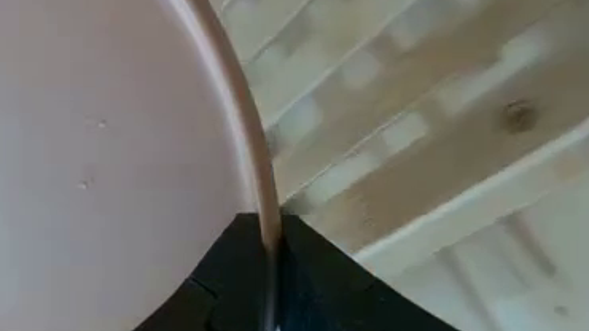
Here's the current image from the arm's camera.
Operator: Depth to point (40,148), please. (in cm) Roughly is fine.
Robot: 13 cm.
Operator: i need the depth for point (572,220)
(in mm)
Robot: 287 mm.
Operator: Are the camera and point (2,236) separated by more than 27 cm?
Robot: No.
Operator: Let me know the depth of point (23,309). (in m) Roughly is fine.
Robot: 0.14 m.
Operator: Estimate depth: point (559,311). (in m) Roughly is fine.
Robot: 0.29 m.
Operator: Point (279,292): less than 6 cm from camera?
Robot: No.
